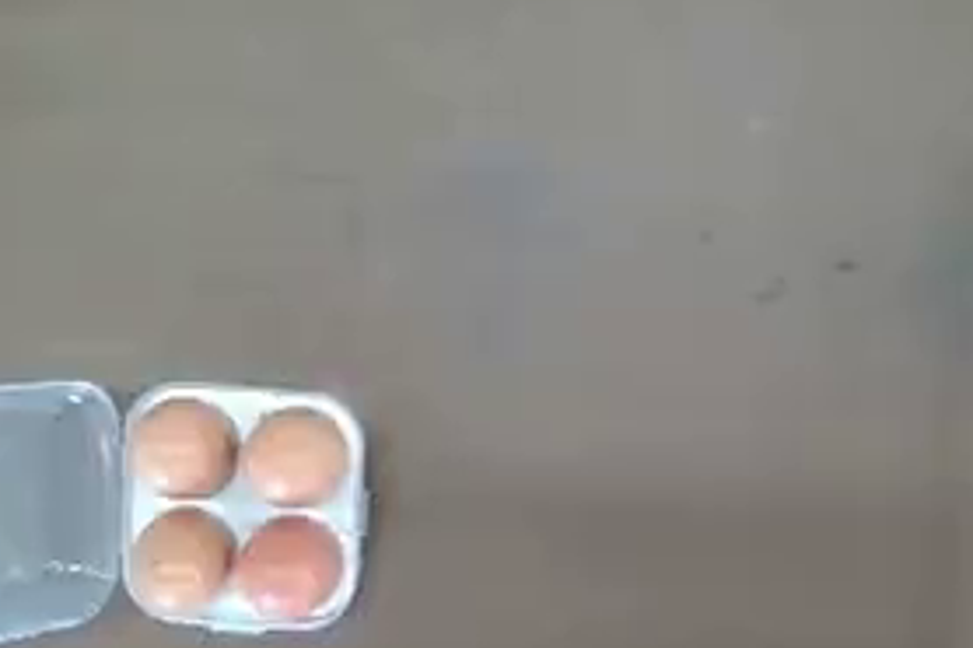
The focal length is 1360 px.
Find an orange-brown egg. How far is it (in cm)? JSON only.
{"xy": [183, 443], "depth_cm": 54.6}
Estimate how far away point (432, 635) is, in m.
0.614
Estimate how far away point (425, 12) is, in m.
0.572
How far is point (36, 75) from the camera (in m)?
0.582
